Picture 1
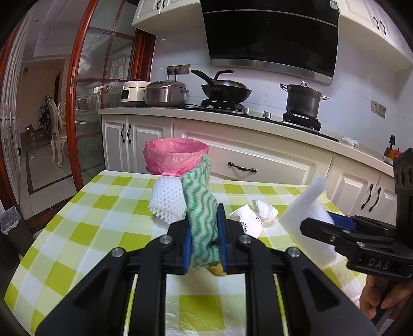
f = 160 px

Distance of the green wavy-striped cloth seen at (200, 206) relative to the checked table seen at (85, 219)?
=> approx. 12.5in
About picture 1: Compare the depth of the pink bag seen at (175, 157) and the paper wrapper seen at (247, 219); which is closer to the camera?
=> the paper wrapper
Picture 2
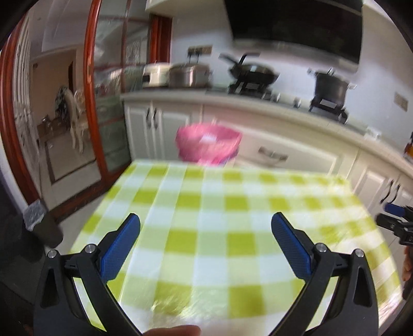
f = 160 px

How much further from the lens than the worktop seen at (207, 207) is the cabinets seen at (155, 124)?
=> approx. 24.3in
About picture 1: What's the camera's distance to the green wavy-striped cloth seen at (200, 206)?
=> approx. 3.8in
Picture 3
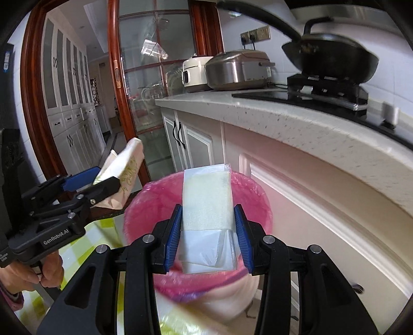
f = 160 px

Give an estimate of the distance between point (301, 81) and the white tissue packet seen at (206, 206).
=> approx. 16.4in
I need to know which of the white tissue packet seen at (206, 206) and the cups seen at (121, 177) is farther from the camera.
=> the cups
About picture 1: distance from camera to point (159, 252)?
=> approx. 2.7in
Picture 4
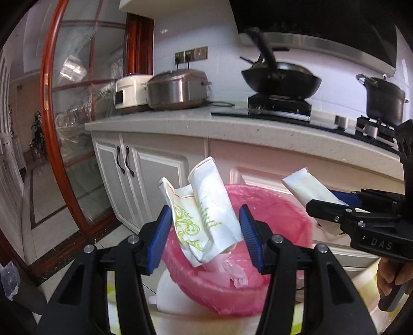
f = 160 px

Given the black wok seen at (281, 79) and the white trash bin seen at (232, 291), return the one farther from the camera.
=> the black wok
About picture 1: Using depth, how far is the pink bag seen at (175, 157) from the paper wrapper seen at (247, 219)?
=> approx. 12.4in
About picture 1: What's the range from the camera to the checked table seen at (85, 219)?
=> approx. 10.3in
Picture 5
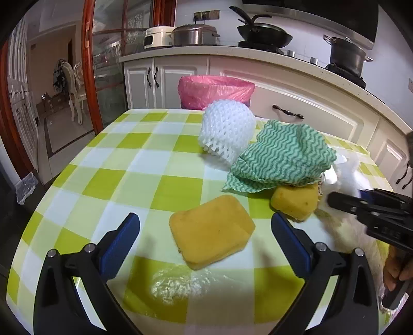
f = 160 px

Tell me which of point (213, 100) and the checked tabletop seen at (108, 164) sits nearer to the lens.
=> the checked tabletop seen at (108, 164)
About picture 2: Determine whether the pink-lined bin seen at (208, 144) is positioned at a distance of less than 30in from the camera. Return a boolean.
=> true
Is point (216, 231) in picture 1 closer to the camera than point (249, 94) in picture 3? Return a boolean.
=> true
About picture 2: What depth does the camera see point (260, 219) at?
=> approx. 12.9in
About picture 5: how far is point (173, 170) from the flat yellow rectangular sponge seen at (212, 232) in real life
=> approx. 4.8in
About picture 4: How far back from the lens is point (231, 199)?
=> approx. 13.1in
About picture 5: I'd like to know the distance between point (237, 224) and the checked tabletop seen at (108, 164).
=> approx. 8.4in
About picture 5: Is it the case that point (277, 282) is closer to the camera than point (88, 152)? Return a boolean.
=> true
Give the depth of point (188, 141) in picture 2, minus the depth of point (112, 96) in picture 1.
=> -27.8in
